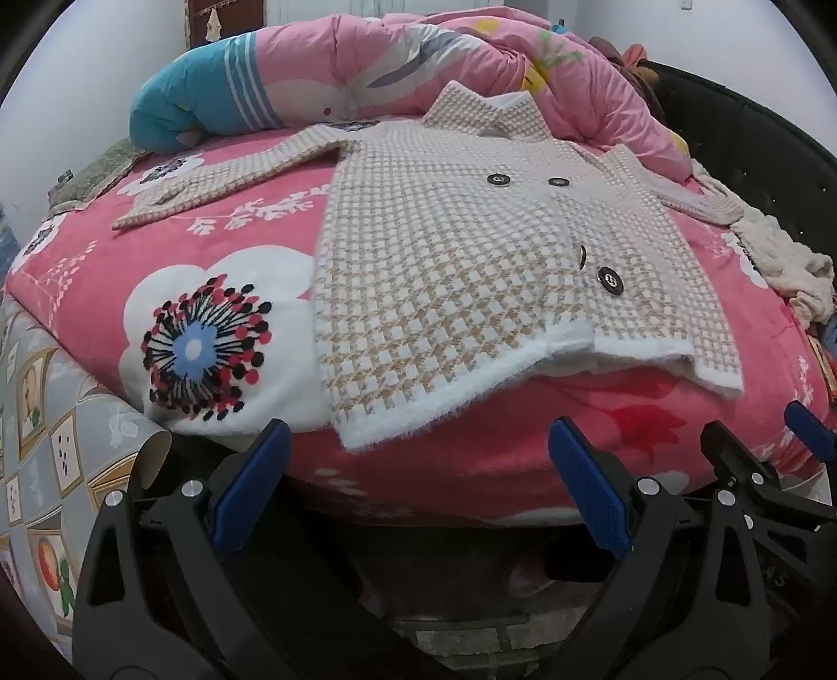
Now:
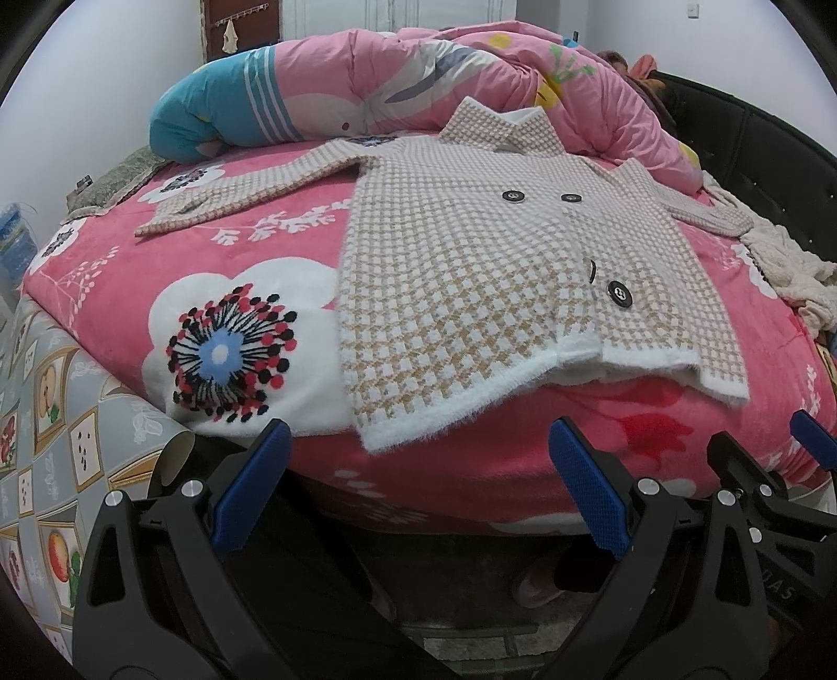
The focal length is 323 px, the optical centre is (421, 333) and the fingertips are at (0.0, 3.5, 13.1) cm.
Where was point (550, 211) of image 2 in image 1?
[537, 195]
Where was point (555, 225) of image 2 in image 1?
[542, 209]
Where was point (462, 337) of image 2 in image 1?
[444, 326]
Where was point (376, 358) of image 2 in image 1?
[353, 350]
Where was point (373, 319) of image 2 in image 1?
[351, 309]
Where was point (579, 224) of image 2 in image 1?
[567, 208]
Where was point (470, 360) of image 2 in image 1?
[453, 351]
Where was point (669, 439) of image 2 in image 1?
[662, 432]
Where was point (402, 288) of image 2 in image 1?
[381, 275]
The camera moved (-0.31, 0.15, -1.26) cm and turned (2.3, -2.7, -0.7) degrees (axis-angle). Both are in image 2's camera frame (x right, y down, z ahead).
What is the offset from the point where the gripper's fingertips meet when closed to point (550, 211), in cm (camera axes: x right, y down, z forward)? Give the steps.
Match in image 1: (537, 195)
Lens distortion: too large to triangulate
Depth by eye ≈ 29.5 cm
Right of the camera ≈ 13.3 cm
Down from the camera ≈ -12.5 cm
From the fingertips = (right, down, depth) - fingertips = (13.3, -12.5, 29.5) - (0.0, 3.5, 13.1) = (13.3, -16.0, 16.4) cm
If I closed now, would that point be between the fingertips? no
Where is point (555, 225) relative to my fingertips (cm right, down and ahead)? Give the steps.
Match in image 1: (542, 209)
Lens distortion: too large to triangulate
Depth by eye ≈ 25.3 cm
Right of the camera ≈ 11.7 cm
Down from the camera ≈ -9.4 cm
From the fingertips = (right, down, depth) - fingertips = (11.7, -9.4, 25.3) - (0.0, 3.5, 13.1) = (11.7, -12.9, 12.2) cm
If I closed now, would that point be between the fingertips? no
